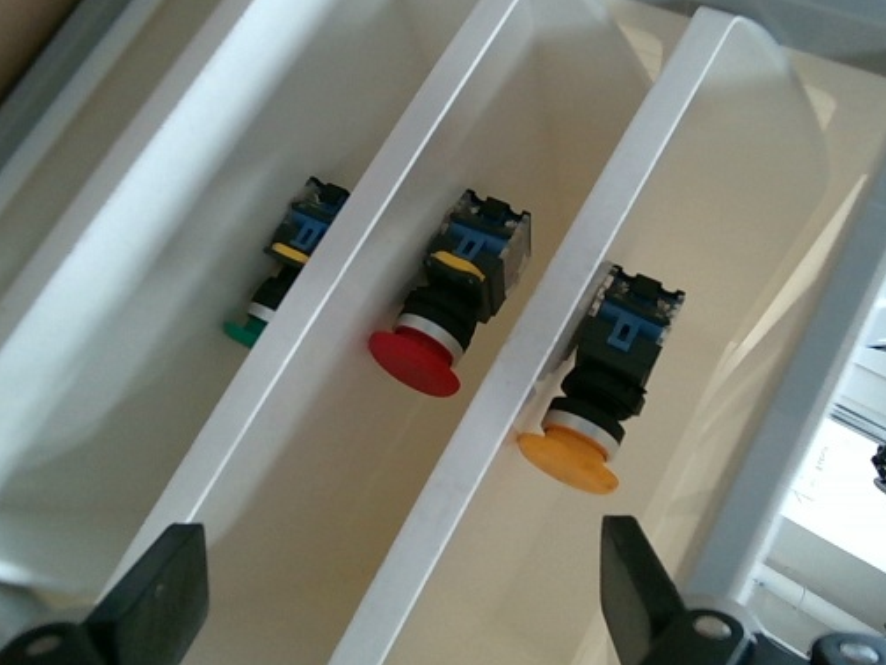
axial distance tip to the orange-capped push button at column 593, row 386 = 8.7 centimeters
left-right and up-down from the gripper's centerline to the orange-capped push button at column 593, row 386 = right 6.3 centimeters, up 1.5 centimeters
